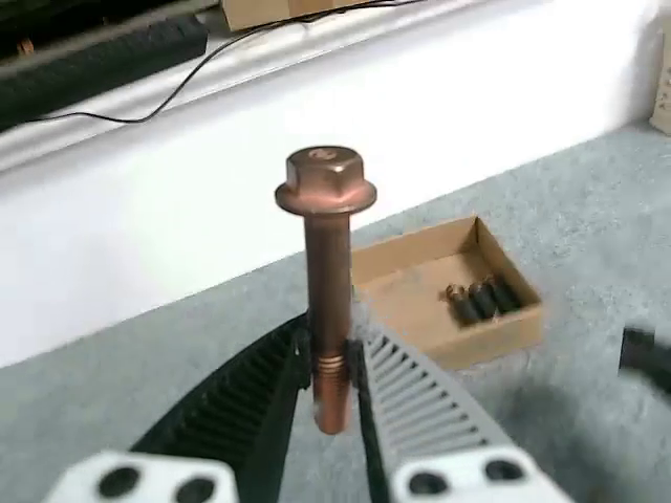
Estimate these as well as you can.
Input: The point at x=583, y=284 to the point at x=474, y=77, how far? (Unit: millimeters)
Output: 266 millimeters.
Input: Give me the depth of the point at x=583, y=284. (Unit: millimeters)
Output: 470 millimeters.
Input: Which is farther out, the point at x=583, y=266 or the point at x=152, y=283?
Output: The point at x=152, y=283.
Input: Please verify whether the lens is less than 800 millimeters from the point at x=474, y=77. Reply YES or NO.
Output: YES.
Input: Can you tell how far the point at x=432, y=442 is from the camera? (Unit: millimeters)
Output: 84 millimeters.
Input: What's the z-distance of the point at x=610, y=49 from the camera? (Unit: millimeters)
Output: 595 millimeters.
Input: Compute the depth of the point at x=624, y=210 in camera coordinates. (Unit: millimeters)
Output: 534 millimeters.
